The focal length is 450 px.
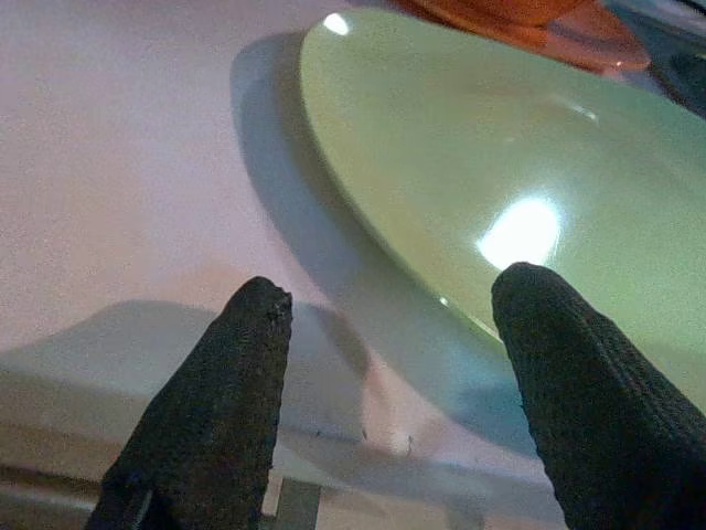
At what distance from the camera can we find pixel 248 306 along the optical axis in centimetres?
8.6

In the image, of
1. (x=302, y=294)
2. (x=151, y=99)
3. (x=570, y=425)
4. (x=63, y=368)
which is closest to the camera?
(x=570, y=425)

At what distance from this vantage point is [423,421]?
0.385ft

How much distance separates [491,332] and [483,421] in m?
0.025

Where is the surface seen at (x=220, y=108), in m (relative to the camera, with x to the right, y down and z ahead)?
(-0.050, -0.058, 0.163)

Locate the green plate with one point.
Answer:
(485, 188)

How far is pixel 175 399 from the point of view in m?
0.065

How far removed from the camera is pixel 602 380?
0.221ft

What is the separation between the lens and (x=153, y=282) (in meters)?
0.117

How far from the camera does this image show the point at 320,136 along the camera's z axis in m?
0.153

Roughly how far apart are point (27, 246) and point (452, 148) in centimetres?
15.1

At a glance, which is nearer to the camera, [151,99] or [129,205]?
[129,205]

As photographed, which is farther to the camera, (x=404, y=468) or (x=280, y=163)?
(x=280, y=163)

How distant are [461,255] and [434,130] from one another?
67 millimetres

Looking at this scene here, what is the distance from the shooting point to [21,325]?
0.102 metres

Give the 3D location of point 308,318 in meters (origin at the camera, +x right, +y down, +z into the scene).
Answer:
(-0.014, 0.014, 0.124)

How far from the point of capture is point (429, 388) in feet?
0.404

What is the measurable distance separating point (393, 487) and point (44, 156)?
13.3 cm
